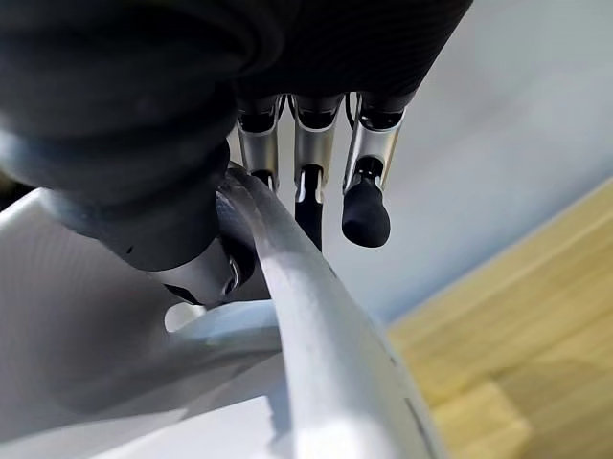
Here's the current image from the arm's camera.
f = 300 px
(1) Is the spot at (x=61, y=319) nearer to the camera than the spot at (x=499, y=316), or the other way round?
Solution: The spot at (x=61, y=319)
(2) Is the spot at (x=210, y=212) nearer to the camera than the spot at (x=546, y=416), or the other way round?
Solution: The spot at (x=210, y=212)
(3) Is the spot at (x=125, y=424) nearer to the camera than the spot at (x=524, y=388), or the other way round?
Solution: The spot at (x=125, y=424)
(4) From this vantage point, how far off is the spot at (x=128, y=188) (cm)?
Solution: 6.1 centimeters
